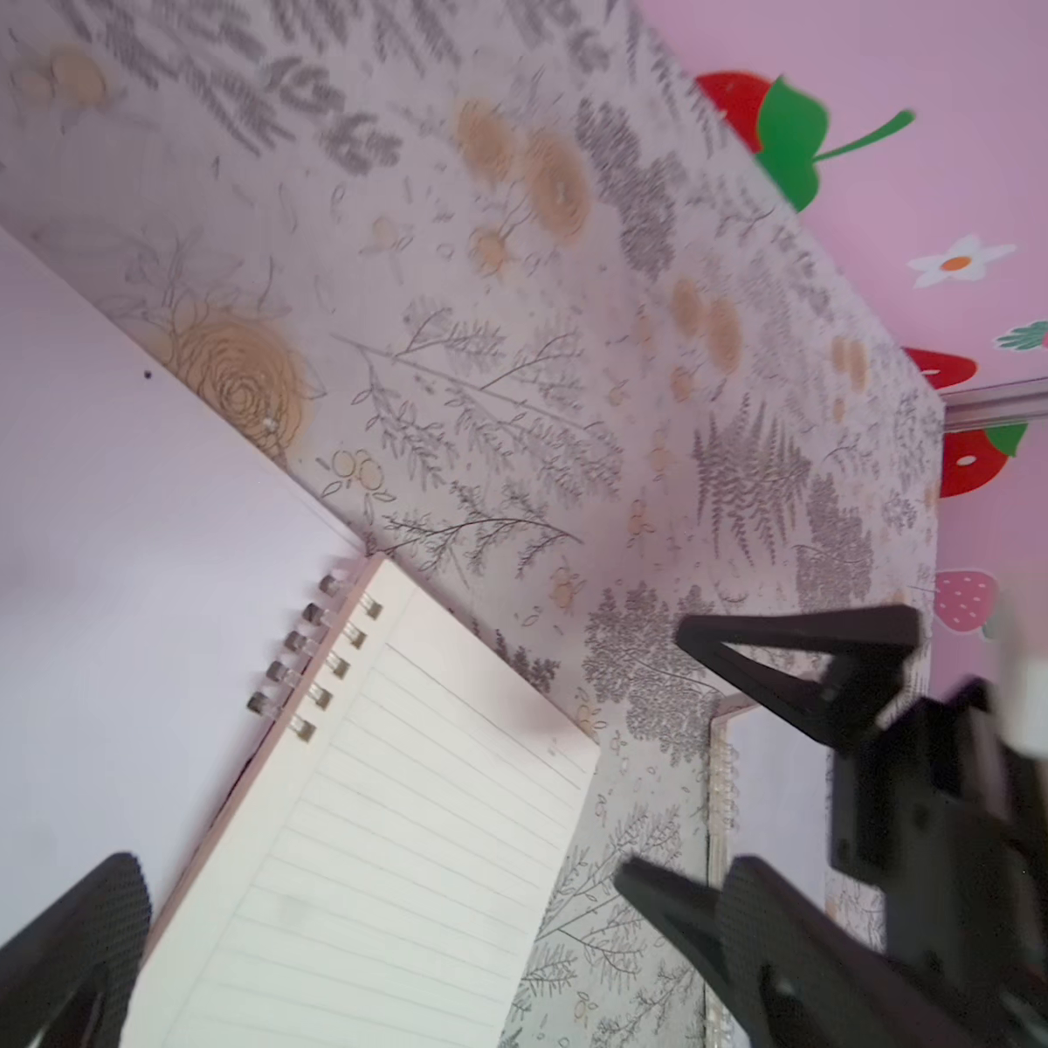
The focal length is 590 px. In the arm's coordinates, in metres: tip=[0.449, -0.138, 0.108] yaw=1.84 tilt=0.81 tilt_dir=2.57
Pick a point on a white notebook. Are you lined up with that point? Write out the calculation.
White notebook: pixel (349, 919)
Going straight down, the gripper lands at: (253, 745)
Gap right in the picture ≈ 0.031 m
Gap up in the picture ≈ -0.057 m
Picture right, in the arm's axes = (cos(yaw), sin(yaw)) = (cos(1.84), sin(1.84)) = (-0.266, 0.964)
Picture up, in the arm's axes = (-sin(yaw), cos(yaw)) = (-0.964, -0.266)
Move = gap right × picture right + gap up × picture up = 0.031 × (-0.266, 0.964) + (-0.057) × (-0.964, -0.266) = (0.047, 0.045) m
Target = tip + move = (0.449, -0.138) + (0.047, 0.045) = (0.496, -0.093) m
Distance to move = √(0.047² + 0.045²) = 0.065 m
Lined up (within 0.02 m)? 0.065 ≥ 0.02, so no
